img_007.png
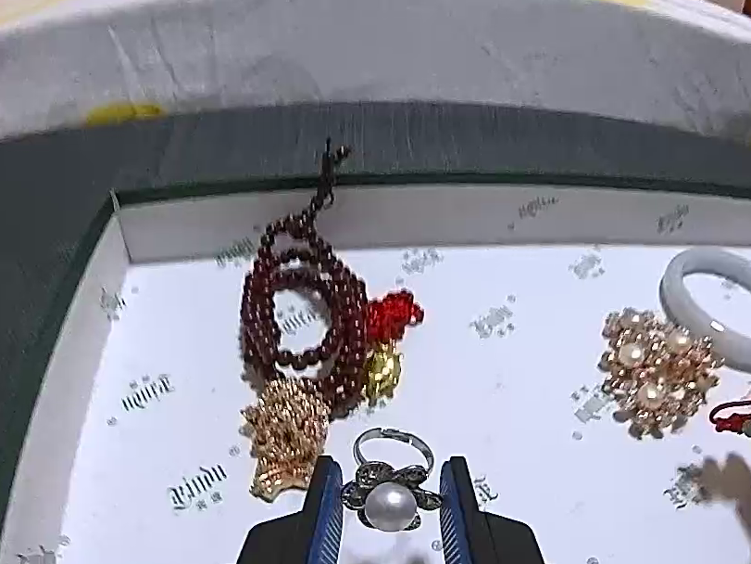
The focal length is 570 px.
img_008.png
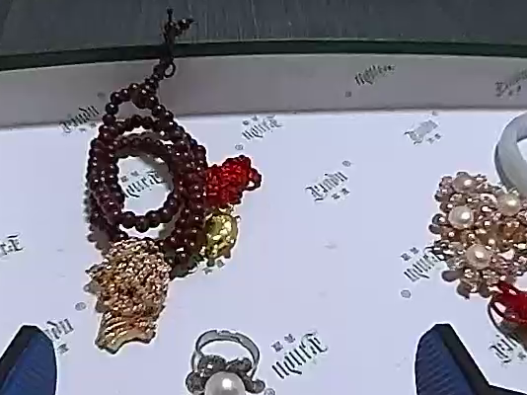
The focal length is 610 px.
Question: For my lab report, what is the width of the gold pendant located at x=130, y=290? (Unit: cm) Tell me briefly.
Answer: Around 2 cm, I'd say.

